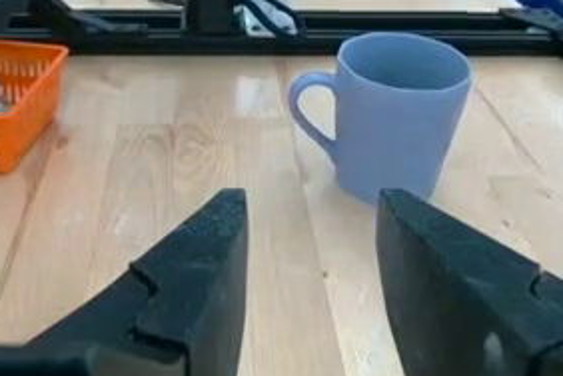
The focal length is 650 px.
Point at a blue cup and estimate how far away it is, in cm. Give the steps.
Pixel: (400, 123)
Opposite edges: (294, 83), (452, 139)
Span in the image = √((452 - 294)² + (139 - 83)²) = 168 px
Physical span ≈ 11.0 cm
Depth = focal length · physical span / span in the image = 650 · 11.0 / 168 = 42.6 cm
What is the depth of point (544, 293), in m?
0.069
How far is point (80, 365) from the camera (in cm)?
3.5
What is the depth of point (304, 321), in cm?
35.8
